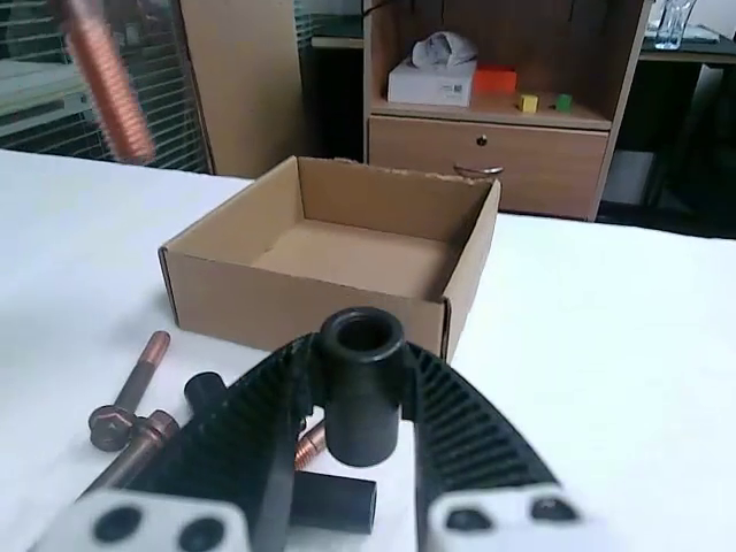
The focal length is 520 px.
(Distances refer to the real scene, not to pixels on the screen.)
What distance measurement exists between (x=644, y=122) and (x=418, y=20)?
38.98 inches

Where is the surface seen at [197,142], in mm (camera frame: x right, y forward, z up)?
(-428, 1223, 316)

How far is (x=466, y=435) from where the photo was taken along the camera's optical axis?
0.312 feet

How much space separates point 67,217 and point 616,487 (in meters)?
0.425

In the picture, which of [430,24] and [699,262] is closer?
[699,262]

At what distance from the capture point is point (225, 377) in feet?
0.854

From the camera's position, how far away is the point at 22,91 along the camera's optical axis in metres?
0.948

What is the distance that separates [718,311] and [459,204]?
177 mm

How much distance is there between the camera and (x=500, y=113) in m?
1.144

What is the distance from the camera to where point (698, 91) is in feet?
5.698

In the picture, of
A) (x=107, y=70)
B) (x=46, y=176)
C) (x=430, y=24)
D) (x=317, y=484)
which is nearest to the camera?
(x=107, y=70)

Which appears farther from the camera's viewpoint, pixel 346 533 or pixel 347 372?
pixel 346 533

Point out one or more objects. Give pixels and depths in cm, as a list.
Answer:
- black sleeve (362, 403): 12.1 cm

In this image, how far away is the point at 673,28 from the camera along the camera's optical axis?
1400 millimetres

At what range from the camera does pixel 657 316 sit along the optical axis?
31.9cm

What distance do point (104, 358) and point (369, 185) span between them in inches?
8.20

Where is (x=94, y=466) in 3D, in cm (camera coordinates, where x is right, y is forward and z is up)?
(-11.7, 21.4, -7.8)

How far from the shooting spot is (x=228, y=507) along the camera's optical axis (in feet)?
0.250
